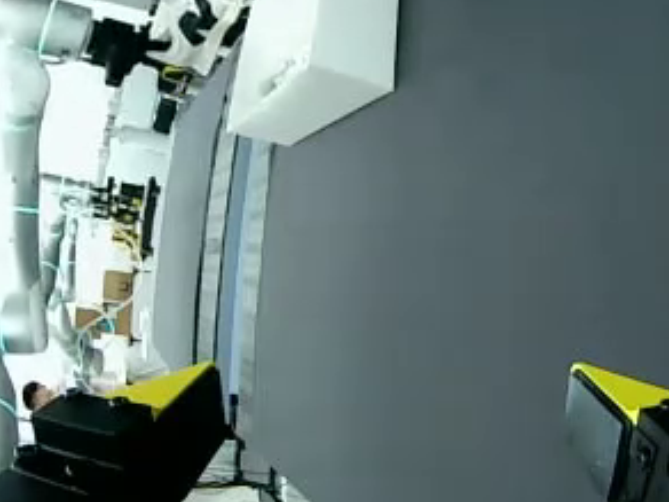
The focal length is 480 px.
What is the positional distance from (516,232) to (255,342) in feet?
2.47

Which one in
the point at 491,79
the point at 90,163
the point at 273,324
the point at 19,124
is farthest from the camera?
the point at 90,163

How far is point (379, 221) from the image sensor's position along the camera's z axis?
67.0 centimetres

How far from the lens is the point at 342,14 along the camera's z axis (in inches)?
24.42

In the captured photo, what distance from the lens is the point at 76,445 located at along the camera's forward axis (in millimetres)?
71

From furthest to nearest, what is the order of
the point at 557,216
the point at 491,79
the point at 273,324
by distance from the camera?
1. the point at 273,324
2. the point at 491,79
3. the point at 557,216

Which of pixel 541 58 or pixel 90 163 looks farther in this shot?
pixel 90 163

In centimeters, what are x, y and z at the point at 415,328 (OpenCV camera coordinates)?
(9.7, 9.6, 57.7)

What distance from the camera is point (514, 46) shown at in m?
0.47

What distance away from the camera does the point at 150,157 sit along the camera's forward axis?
3974mm

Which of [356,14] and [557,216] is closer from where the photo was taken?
[557,216]

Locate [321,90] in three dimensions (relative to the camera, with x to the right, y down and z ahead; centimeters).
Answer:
(-2.2, -23.5, 68.2)

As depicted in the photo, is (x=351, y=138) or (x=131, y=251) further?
(x=131, y=251)

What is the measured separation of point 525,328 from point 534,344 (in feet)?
0.06

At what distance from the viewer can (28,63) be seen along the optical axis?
24.53 inches

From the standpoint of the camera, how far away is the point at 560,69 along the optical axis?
16.06 inches

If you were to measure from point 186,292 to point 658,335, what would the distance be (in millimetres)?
1702

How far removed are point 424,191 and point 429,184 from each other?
1.2cm

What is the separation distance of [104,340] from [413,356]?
4.43 meters

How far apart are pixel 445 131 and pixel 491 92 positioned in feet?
0.27

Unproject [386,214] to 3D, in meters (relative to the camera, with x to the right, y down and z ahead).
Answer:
(0.071, -0.050, 0.657)

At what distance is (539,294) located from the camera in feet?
1.38

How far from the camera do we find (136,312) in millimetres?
4448
